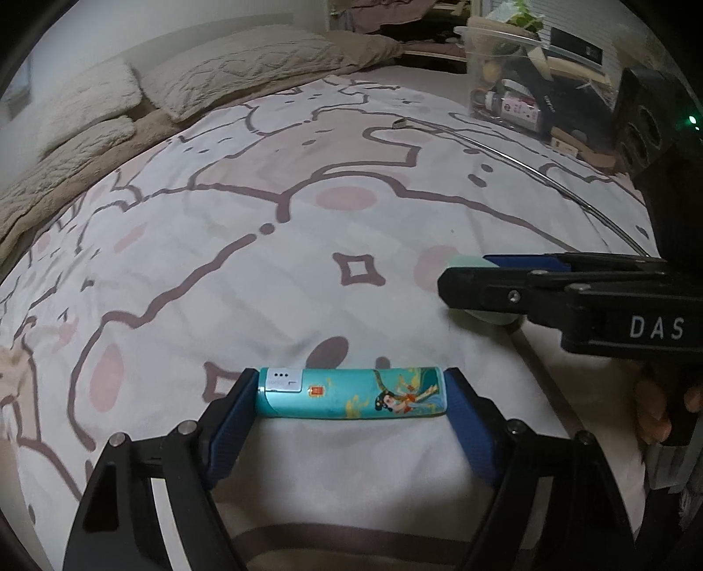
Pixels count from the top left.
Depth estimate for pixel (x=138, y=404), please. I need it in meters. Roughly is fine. Roughly 0.11 meters.
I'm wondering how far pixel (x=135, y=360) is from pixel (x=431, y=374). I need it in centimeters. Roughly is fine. Roughly 16 centimeters.
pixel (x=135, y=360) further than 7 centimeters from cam Yes.
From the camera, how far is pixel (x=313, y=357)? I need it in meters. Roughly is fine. Roughly 0.12 meters.
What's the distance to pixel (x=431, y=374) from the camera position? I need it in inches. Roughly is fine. Roughly 4 inches.
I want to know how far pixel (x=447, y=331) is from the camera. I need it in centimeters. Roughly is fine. Roughly 13 centimeters.
